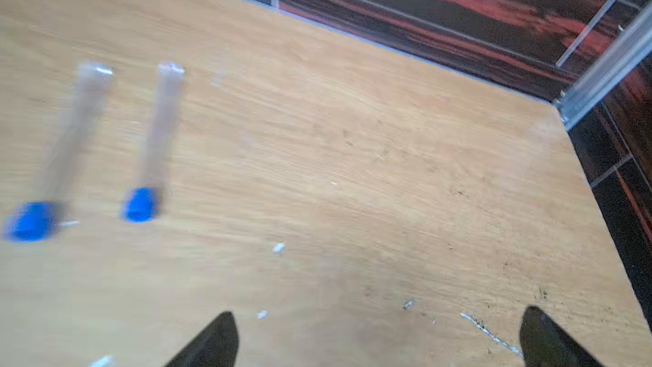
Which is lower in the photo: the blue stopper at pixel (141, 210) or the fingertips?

the fingertips

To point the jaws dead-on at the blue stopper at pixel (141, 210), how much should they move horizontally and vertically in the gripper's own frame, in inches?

left by 6.5, down by 1.8

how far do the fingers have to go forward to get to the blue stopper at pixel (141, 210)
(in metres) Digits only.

0.115

